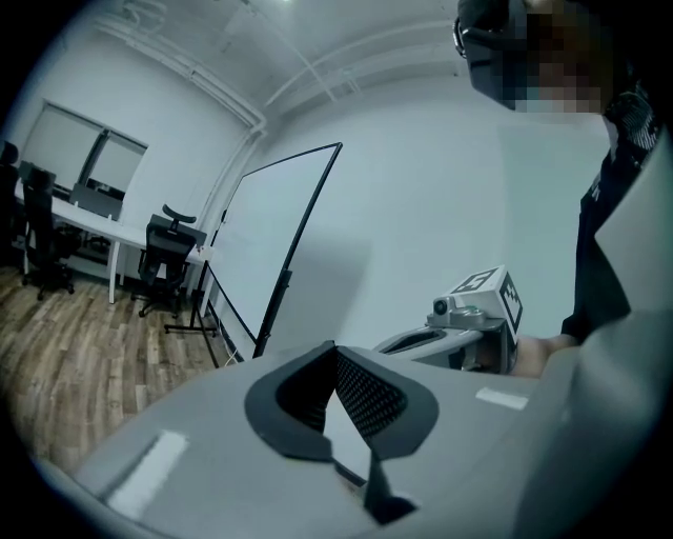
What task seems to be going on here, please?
Someone handling a hand-held gripper device
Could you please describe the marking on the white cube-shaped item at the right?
It has black, blocky square markings on its white faces.
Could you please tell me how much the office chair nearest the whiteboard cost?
I'm sorry, but the photo can't show what the chair cost.
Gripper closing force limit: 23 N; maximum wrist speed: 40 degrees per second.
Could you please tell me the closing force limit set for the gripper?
The gripper's closing force limit is 23 N.
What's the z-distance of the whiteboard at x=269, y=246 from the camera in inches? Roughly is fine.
26 in
